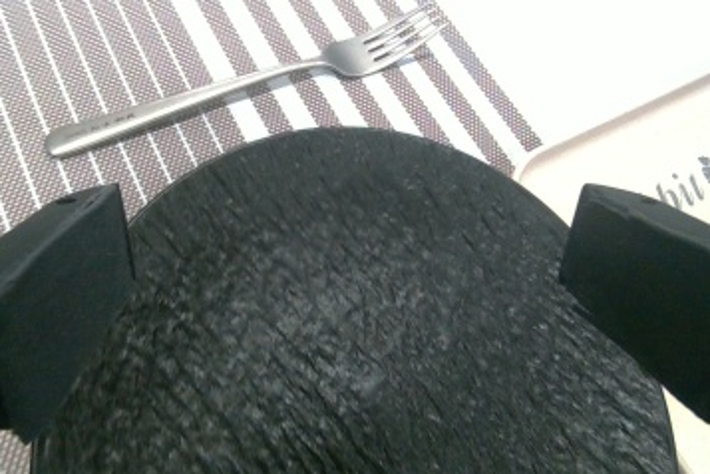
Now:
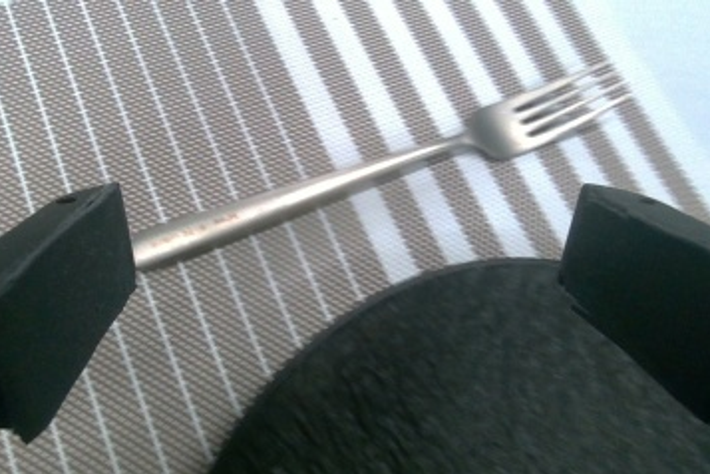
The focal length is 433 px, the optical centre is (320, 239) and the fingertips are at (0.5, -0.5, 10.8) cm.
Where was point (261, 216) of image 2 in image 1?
[155, 117]
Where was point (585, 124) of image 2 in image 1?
[420, 49]
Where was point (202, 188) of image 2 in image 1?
[106, 94]
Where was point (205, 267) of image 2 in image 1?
[110, 155]
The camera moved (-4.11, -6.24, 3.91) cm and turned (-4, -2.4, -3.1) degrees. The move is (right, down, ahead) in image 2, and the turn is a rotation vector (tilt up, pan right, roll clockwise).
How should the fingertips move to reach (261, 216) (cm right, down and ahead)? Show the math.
Match in image 1: (155, 117)
Lens distortion: small
With the camera's turn undone = (155, 117) rotated by (4, 2.4, 3.1) degrees = (180, 77)
Shift in y = 77 - 216 = -139 px
Pixels from centre = 77 - 239 = -162 px
Depth = (focal length * move down - pixels from centre * move ahead) / shift = (433 * (-6.24) - (-162) * 3.91) / (-139) = (-2701.92 - (-633.42)) / (-139) = -2068.5 / (-139) = 14.9 cm
Right of the camera = (x - centre x) * depth / focal length = (261 - 320) * 14.9 / 433 = -2.0 cm
Down from the camera = (y - centre y) * depth / focal length = (216 - 239) * 14.9 / 433 = -0.8 cm
From the fingertips = (right, down, depth) - fingertips = (-2.0, -0.8, 14.9) - (0.5, -0.5, 10.8) = (-2.5, -0.3, 4.1) cm
Is that point where the fingertips would close? no
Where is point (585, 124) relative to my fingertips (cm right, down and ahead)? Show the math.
Match in image 1: (420, 49)
Lens distortion: small
With the camera's turn undone = (420, 49) rotated by (4, 2.4, 3.1) degrees = (455, 16)
Shift in x = 455 - 585 = -130 px
Pixels from centre = 455 - 320 = 135 px
Depth = (focal length * move right - pixels from centre * move ahead) / shift = (433 * (-4.11) - 135 * 3.91) / (-130) = (-1779.63 - 527.85) / (-130) = -2307.48 / (-130) = 17.7 cm
Right of the camera = (x - centre x) * depth / focal length = (585 - 320) * 17.7 / 433 = 10.8 cm
Down from the camera = (y - centre y) * depth / focal length = (124 - 239) * 17.7 / 433 = -4.7 cm
From the fingertips = (right, down, depth) - fingertips = (10.8, -4.7, 17.7) - (0.5, -0.5, 10.8) = (10.3, -4.2, 6.9) cm
Is that point where the fingertips would close? no
